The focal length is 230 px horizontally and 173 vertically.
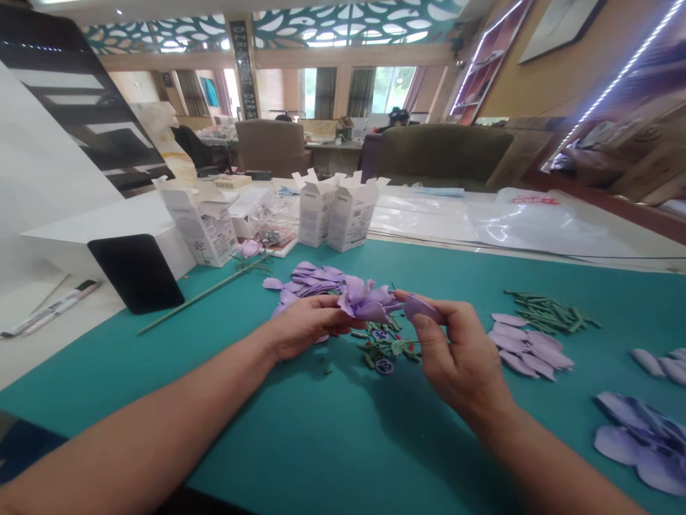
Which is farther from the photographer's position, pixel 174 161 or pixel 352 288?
pixel 174 161

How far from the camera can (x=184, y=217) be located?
0.368 meters

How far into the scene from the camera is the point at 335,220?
0.512 meters

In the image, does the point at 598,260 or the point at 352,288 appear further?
the point at 598,260

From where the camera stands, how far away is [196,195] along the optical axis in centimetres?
41.0

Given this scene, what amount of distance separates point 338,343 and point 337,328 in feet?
0.172

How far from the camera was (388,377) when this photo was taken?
30.6 centimetres

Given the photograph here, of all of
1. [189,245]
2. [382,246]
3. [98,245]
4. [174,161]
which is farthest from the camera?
[174,161]

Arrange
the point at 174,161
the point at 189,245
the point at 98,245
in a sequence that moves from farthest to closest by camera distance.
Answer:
1. the point at 174,161
2. the point at 189,245
3. the point at 98,245

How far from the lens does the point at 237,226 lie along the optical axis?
510 millimetres

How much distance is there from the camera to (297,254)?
54.7cm

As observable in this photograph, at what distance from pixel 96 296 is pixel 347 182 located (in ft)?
1.872

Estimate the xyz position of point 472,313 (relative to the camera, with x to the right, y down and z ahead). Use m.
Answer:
(0.110, 0.063, 0.210)

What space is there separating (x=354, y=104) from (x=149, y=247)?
263.55 inches

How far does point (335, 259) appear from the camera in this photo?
567mm

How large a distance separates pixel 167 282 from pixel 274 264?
209 millimetres

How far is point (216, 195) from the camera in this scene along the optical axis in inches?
16.17

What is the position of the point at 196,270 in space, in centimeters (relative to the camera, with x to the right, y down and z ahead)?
(-31.9, 3.7, 45.1)

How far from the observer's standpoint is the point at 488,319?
42.2 centimetres

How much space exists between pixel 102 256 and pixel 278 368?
1.083ft

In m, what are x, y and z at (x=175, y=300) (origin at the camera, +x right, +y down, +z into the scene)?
(-0.290, 0.100, 0.353)

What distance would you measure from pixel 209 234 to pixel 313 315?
307mm

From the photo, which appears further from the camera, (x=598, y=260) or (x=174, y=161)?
(x=174, y=161)
